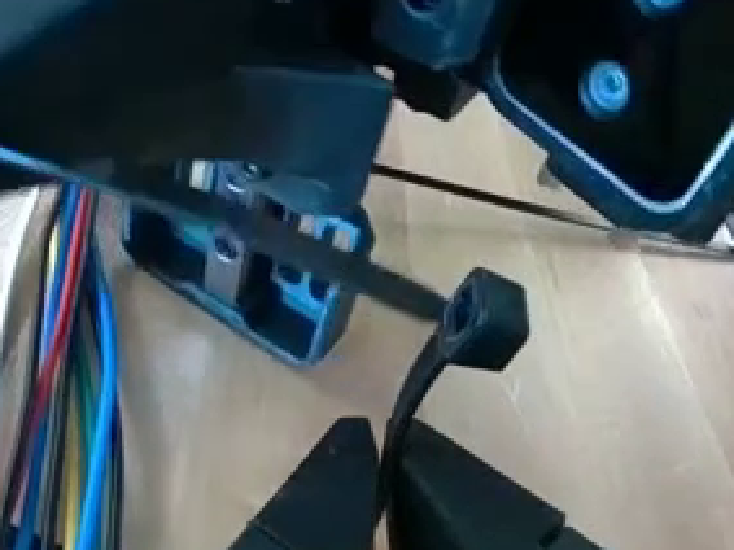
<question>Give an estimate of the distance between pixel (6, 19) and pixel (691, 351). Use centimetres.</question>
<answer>~23 cm</answer>
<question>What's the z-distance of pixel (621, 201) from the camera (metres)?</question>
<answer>Estimated at 0.14 m.</answer>
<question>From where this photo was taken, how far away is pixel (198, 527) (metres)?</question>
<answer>Looks like 0.15 m.</answer>
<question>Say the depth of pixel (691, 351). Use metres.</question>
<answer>Pixel (691, 351) sits about 0.26 m away.</answer>
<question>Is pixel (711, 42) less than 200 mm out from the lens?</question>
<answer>yep</answer>
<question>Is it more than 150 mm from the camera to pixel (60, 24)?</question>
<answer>nope</answer>
